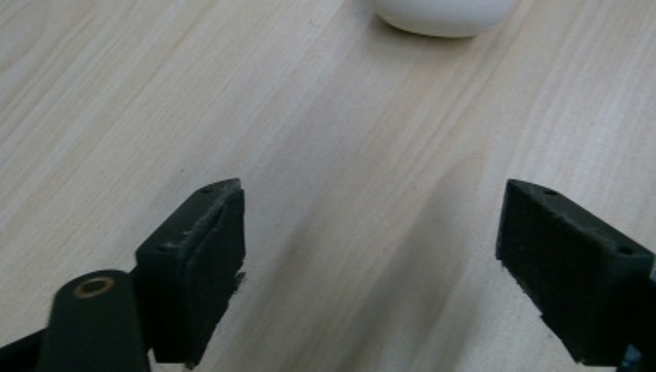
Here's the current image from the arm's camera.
Give the depth of the white soap bar at <443, 0> relative to the camera.
4.8 in
Give the depth of the spot at <229, 365> relative to the camera.
4.9 in
Give the depth of the spot at <38, 326> relative to the camera.
5.1 in
